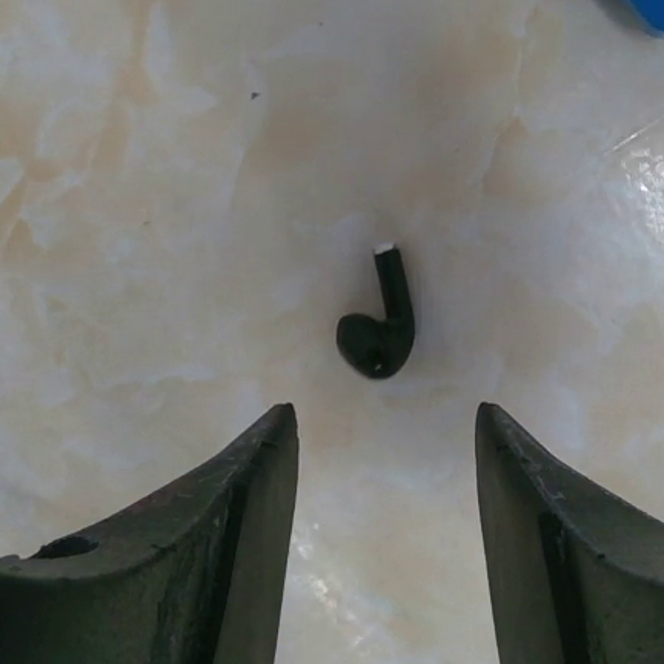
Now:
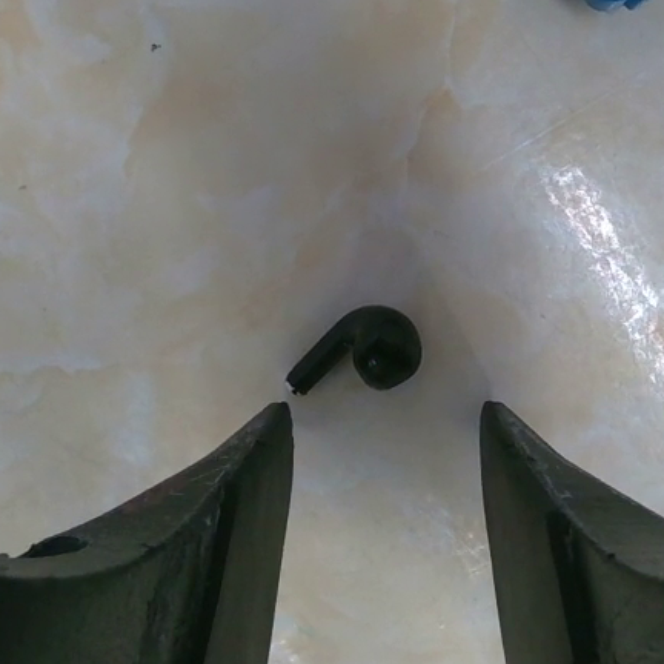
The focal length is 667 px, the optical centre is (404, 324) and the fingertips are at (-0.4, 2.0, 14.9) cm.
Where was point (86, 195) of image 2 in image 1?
[199, 228]
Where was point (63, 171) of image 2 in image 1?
[179, 208]
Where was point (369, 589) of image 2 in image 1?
[459, 576]
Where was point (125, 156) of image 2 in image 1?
[231, 192]
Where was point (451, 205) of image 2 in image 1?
[523, 222]
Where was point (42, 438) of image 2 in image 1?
[166, 440]
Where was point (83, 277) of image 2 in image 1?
[198, 299]
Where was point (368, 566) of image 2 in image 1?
[458, 554]
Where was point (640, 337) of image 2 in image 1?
out of view
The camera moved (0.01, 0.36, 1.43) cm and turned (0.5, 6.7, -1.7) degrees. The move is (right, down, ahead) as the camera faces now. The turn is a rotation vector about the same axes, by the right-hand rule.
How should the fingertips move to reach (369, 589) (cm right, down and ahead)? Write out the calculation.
In image 1: (459, 576)
Lens distortion: small
With the camera's turn undone = (459, 576) rotated by (-0.5, -6.7, 1.7) degrees = (373, 582)
Parallax in y = 582 - 589 = -7 px, too small to triangulate
Depth by eye ~ 16.4 cm
Right of the camera = (x - centre x) * depth / focal length = (369 - 404) * 16.4 / 667 = -0.9 cm
Down from the camera = (y - centre y) * depth / focal length = (589 - 324) * 16.4 / 667 = 6.5 cm
Offset = (right, down, depth) - fingertips = (-0.9, 6.5, 16.4) - (-0.4, 2.0, 14.9) = (-0.5, 4.5, 1.5) cm
If I closed now, would that point be between the fingertips? no
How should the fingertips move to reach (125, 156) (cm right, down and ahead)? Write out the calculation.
In image 1: (231, 192)
Lens distortion: small
With the camera's turn undone = (231, 192) rotated by (-0.5, -6.7, 1.7) degrees = (149, 187)
Parallax in y = 187 - 156 = 31 px
Pixels from centre = 187 - 324 = -137 px
Depth = (focal length * move down - pixels from centre * move ahead) / parallax = (667 * 0.36 - (-137) * 1.43) / 31 = (240.12 - (-195.91)) / 31 = 436.03 / 31 = 14.1 cm
Right of the camera = (x - centre x) * depth / focal length = (125 - 404) * 14.1 / 667 = -5.9 cm
Down from the camera = (y - centre y) * depth / focal length = (156 - 324) * 14.1 / 667 = -3.6 cm
Offset = (right, down, depth) - fingertips = (-5.9, -3.6, 14.1) - (-0.4, 2.0, 14.9) = (-5.5, -5.6, -0.8) cm
If I closed now, would that point be between the fingertips? no
